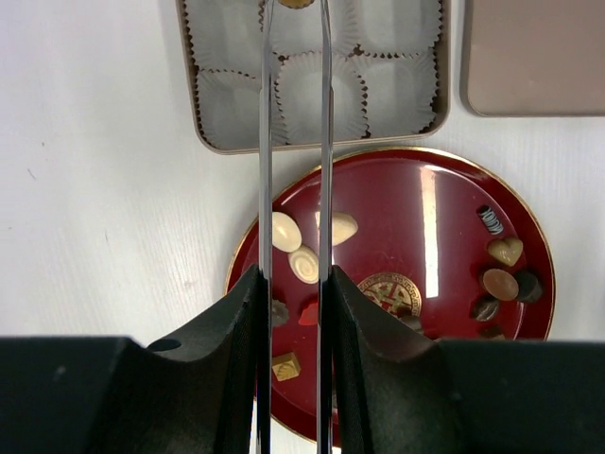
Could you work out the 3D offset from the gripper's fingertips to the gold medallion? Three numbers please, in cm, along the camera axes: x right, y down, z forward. (8.7, 4.0, 20.3)
